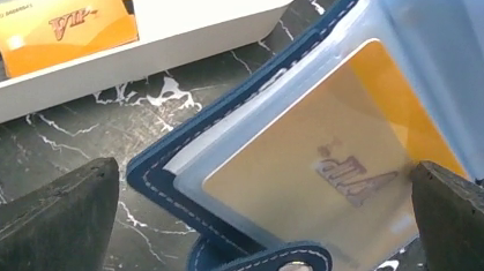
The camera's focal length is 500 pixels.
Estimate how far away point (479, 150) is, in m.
0.15
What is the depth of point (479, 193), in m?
0.11
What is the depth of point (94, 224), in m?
0.13
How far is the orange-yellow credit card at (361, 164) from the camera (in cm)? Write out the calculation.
Physical size ≈ 5.2 cm
Endpoints: (273, 239), (424, 111)
Apparent size = √((424 - 273)² + (239 - 111)²) = 198 px
Depth = focal length · physical size / apparent size = 500 · 5.2 / 198 = 13.1 cm
